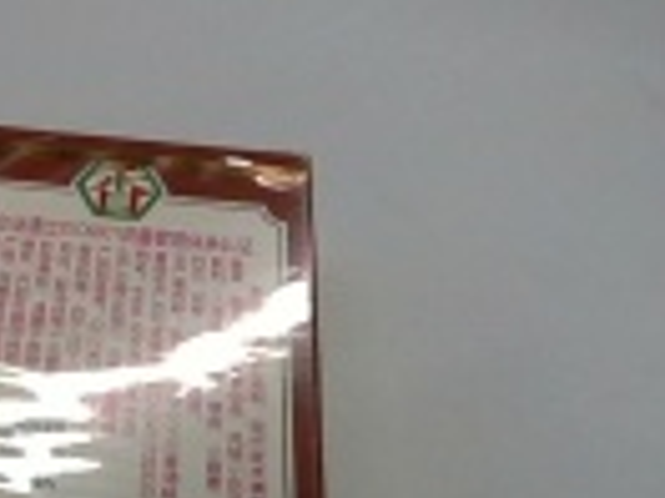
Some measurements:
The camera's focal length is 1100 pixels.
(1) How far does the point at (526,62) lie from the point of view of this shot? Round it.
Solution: 24 cm.
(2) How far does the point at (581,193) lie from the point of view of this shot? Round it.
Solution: 22 cm.
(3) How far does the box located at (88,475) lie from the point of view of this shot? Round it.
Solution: 14 cm.
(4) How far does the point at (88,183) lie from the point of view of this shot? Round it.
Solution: 17 cm.
